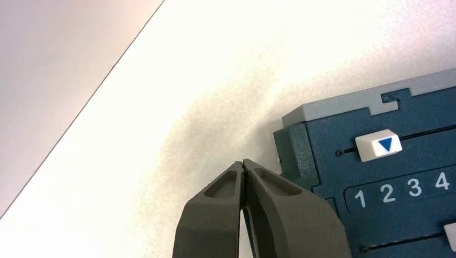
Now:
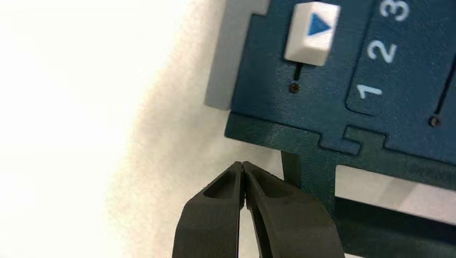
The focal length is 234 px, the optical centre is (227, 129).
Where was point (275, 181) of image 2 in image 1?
on the gripper
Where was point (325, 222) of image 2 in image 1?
on the gripper
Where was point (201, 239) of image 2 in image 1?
on the gripper
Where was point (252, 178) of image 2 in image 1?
on the gripper
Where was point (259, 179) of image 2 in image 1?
on the gripper
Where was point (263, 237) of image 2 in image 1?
on the gripper
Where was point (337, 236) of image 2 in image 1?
on the gripper
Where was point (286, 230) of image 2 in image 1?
on the gripper
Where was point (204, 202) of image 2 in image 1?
on the gripper
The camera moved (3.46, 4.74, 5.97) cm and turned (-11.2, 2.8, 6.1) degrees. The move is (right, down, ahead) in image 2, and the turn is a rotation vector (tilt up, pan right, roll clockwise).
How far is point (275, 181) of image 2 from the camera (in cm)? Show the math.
Match in image 1: it moves with the camera, so can't triangulate
Depth by eye ≈ 10.3 cm
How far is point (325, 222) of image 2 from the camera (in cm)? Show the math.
Match in image 1: it moves with the camera, so can't triangulate
Depth by eye ≈ 7.1 cm
